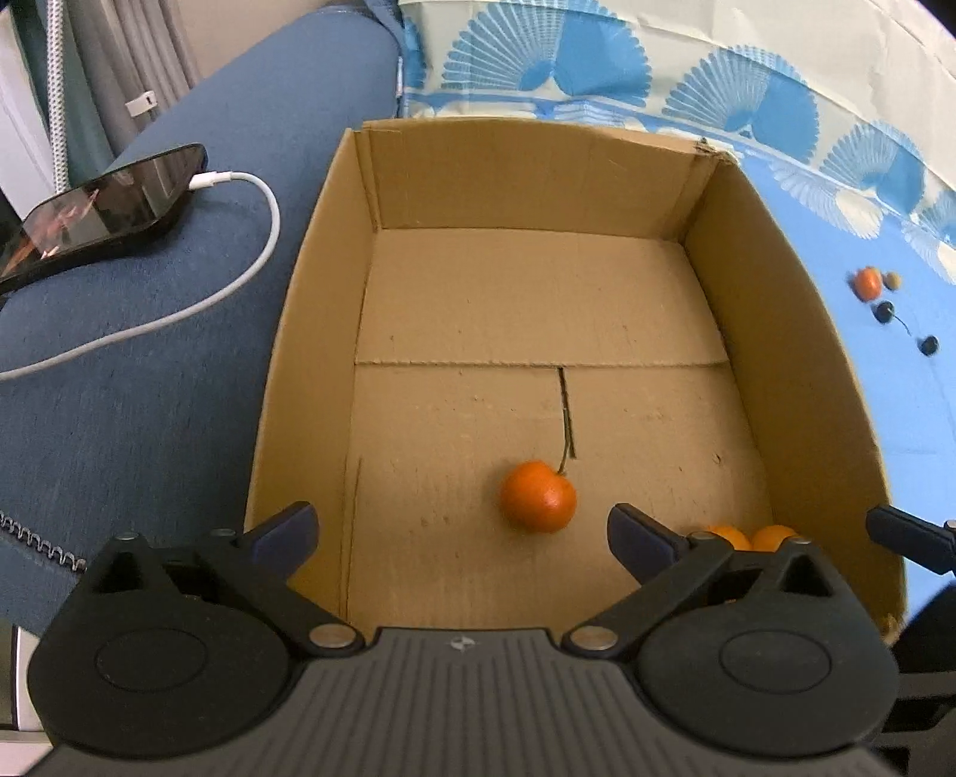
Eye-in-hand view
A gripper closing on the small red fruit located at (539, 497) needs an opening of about 4.1 cm.
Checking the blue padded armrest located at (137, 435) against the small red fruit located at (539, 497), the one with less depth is the blue padded armrest.
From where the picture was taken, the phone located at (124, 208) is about 16.3 cm away.
